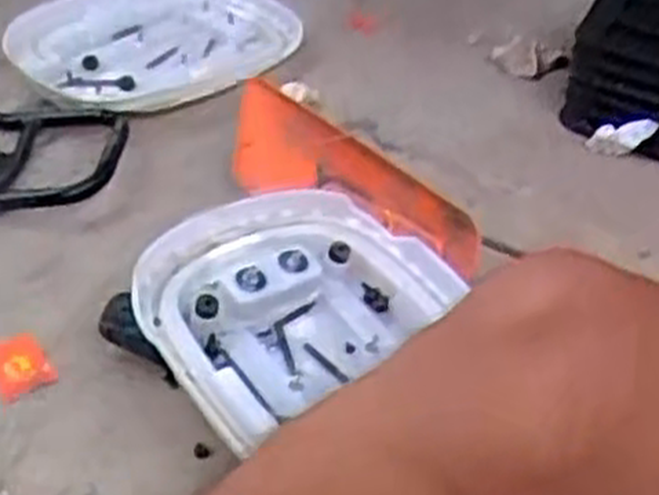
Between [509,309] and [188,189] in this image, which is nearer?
[509,309]

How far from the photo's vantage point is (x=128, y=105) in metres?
1.219

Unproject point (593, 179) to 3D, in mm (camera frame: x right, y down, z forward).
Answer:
(303, -78, 1188)

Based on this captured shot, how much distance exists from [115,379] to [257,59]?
594 mm

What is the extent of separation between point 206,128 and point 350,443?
774 millimetres

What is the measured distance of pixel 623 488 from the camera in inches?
14.74

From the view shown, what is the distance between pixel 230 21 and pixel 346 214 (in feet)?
1.764

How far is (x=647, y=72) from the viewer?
1.196 m

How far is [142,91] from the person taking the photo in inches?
49.21

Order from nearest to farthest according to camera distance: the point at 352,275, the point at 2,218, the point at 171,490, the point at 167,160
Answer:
the point at 171,490
the point at 352,275
the point at 2,218
the point at 167,160

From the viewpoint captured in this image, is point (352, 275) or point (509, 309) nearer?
point (509, 309)

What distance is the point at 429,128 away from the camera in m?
1.272

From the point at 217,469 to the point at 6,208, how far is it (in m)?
0.397

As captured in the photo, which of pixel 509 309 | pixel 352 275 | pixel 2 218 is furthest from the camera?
pixel 2 218

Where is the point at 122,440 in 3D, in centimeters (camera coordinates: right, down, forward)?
(-16.6, 15.5, 84.3)

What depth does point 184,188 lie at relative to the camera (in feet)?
3.942

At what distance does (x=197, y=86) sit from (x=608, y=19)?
499mm

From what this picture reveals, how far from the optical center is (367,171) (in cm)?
110.6

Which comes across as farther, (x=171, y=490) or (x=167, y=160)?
(x=167, y=160)

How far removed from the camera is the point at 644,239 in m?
1.117

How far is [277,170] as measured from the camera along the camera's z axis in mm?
1110

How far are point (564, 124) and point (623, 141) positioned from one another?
9.2 cm

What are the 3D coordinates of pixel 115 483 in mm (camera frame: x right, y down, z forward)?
(-166, 182, 815)
